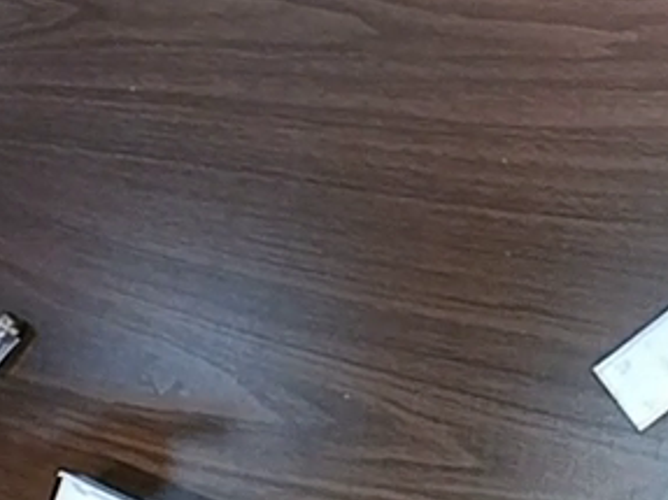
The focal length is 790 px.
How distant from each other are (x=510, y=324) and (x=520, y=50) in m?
0.125

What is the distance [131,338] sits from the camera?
1.154 ft

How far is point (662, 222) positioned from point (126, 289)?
0.237m

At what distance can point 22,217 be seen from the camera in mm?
407

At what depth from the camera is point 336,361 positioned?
0.312 m

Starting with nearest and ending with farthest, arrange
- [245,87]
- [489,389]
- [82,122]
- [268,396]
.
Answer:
1. [489,389]
2. [268,396]
3. [245,87]
4. [82,122]

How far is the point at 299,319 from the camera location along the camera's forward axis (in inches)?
12.79

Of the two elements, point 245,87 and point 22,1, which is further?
point 22,1

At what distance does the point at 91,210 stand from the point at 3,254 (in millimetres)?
61

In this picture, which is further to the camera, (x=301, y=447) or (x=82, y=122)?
(x=82, y=122)

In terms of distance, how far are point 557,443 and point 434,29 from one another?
0.196 metres

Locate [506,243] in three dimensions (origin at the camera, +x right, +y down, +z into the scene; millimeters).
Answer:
(67, -2, 305)

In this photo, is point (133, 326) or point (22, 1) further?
point (22, 1)

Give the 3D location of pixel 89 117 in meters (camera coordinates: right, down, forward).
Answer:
(-0.135, -0.071, 0.416)

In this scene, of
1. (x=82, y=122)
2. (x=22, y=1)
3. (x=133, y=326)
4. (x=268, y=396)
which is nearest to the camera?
(x=268, y=396)

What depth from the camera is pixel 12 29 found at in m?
0.479

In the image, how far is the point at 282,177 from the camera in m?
0.355

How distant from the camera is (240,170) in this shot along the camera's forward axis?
1.197 ft

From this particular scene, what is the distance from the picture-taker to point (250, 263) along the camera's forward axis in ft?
1.126

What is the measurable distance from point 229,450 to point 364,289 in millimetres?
86

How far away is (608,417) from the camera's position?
0.266 meters

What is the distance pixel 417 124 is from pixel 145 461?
188 millimetres

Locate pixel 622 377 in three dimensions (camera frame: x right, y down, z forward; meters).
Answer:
(0.102, 0.047, 0.268)
